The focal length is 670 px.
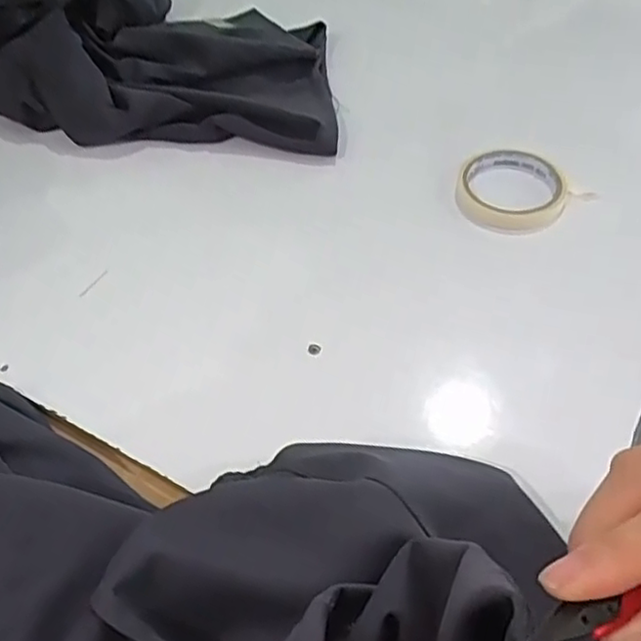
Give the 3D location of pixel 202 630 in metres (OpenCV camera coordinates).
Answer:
(-0.053, 0.139, 0.301)

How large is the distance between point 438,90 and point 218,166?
0.84 metres

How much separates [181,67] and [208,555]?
1.797 ft

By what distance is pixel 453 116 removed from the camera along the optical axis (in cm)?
142.2

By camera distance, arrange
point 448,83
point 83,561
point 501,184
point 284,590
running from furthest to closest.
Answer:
point 448,83
point 501,184
point 83,561
point 284,590

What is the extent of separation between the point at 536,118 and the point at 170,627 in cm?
134.4

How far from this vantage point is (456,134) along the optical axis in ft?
4.83

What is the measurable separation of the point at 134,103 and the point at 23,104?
117 millimetres

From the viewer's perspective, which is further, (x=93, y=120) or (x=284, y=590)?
(x=93, y=120)

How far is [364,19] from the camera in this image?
1216 millimetres

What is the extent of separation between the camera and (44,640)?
336 mm

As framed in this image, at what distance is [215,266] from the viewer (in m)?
0.67

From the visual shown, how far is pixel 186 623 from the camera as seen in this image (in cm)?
30.0

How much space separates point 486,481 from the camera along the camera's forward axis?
382 millimetres

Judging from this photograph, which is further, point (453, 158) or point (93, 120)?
point (453, 158)

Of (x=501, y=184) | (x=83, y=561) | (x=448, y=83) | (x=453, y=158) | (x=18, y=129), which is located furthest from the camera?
(x=453, y=158)

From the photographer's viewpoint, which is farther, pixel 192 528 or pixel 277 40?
pixel 277 40

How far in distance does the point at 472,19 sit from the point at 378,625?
42.89 inches

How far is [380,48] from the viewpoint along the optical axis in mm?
1256

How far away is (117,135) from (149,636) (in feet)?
1.63

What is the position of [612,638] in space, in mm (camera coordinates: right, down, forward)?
(81, 88, 187)

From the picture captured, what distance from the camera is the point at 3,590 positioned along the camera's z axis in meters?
0.35

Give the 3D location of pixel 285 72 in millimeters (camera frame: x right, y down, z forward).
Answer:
(-36, -258, 701)
